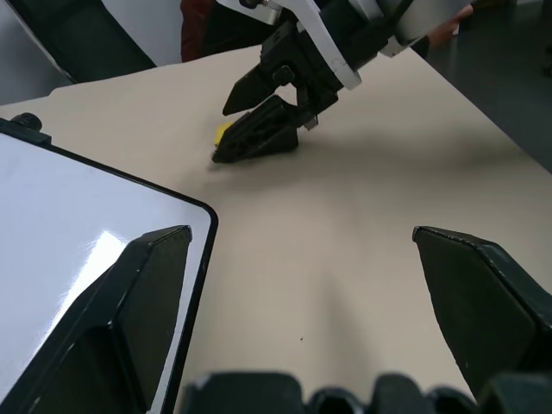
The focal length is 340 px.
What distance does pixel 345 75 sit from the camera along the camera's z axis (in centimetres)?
21.9

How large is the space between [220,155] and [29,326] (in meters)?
0.179

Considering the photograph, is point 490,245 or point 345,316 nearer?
point 490,245

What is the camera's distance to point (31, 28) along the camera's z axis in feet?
2.614

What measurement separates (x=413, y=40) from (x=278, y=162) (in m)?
0.126

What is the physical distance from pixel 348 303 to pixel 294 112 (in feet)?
0.460

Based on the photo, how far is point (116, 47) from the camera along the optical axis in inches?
33.93

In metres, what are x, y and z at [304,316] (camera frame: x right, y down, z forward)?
(0.014, 0.053, 0.170)

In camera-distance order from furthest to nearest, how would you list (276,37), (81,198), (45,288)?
(276,37) > (81,198) > (45,288)

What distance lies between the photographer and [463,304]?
77mm

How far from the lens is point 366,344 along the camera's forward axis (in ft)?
0.504

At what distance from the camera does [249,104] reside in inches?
10.34

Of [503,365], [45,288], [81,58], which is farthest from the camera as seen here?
[81,58]

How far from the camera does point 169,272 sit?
8.3 cm

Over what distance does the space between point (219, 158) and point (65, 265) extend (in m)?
0.153

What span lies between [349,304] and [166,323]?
113 mm

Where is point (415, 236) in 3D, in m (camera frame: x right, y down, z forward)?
(0.043, 0.009, 0.105)

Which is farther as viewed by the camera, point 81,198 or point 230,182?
point 230,182

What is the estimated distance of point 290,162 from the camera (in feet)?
0.897

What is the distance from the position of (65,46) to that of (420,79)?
86.1 cm

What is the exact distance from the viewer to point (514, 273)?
6.6cm

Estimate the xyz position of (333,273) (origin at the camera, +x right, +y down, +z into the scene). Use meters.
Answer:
(0.031, 0.035, 0.185)
